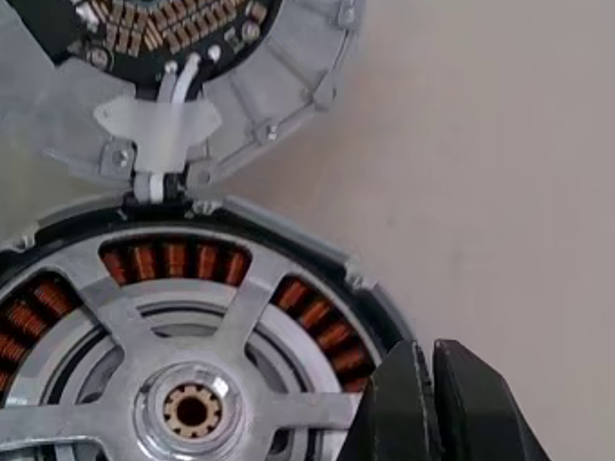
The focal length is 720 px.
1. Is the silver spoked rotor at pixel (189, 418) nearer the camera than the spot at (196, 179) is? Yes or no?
yes
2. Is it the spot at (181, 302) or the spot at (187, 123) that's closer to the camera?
the spot at (181, 302)
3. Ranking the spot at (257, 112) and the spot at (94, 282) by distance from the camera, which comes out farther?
the spot at (257, 112)
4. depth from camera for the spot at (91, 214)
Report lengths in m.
0.124m
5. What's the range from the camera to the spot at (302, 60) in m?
0.142m
